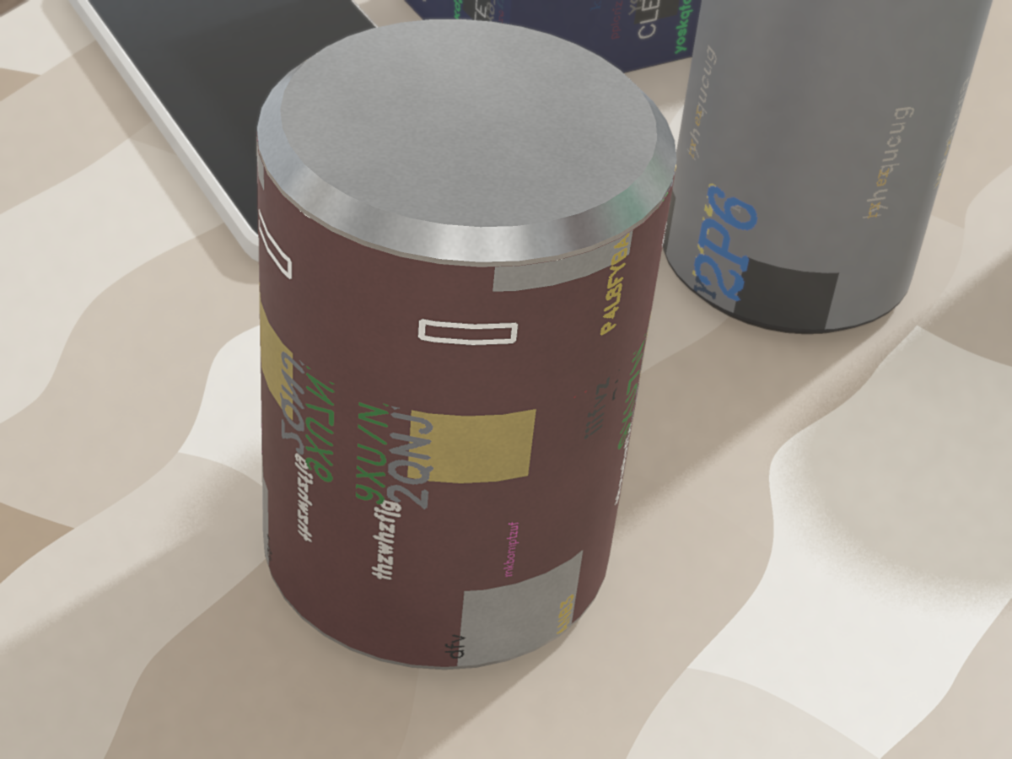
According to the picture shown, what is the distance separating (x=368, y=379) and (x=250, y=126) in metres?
0.20

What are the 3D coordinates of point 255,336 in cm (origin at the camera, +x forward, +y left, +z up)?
(43.1, 6.1, 1.0)

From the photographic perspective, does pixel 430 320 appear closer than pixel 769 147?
Yes

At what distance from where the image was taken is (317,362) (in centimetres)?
31.2

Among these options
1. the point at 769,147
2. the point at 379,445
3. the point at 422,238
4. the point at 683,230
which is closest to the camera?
the point at 422,238

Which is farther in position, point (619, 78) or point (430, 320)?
point (619, 78)

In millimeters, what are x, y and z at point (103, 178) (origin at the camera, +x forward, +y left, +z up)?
(475, 108, 54)

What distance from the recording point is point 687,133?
0.44 m

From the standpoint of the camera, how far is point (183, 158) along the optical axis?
1.572ft

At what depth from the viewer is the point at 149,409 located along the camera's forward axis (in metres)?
0.41

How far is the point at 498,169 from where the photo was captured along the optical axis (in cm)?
29.9

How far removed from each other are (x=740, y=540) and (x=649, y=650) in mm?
40

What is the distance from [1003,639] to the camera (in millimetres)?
376

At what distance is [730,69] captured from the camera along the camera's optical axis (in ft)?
1.34

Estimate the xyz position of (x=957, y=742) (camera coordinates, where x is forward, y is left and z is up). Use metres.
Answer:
(0.355, -0.090, -0.072)

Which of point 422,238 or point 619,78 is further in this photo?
point 619,78

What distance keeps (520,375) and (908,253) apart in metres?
0.17

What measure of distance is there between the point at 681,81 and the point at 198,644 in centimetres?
25.6

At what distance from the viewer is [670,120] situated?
519 millimetres

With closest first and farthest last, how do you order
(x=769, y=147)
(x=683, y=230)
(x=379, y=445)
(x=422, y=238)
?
(x=422, y=238)
(x=379, y=445)
(x=769, y=147)
(x=683, y=230)

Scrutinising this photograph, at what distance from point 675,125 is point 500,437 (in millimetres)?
227

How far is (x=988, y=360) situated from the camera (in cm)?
44.7

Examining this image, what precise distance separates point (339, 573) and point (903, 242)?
0.17 metres
